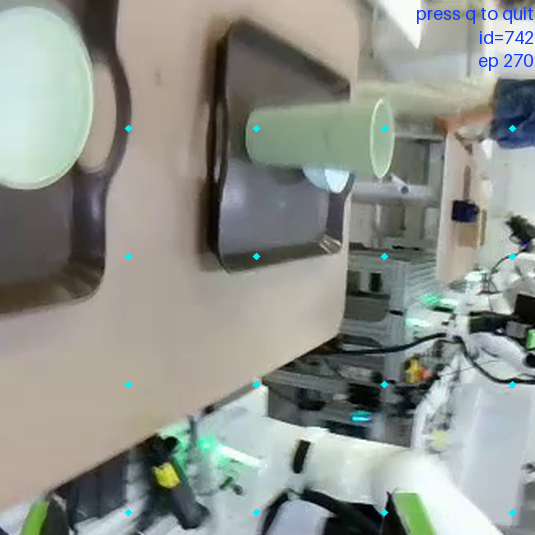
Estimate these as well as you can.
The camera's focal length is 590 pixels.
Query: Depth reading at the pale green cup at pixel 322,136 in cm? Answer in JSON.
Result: {"result_cm": 61}
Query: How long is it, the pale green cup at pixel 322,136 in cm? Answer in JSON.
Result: {"result_cm": 18}
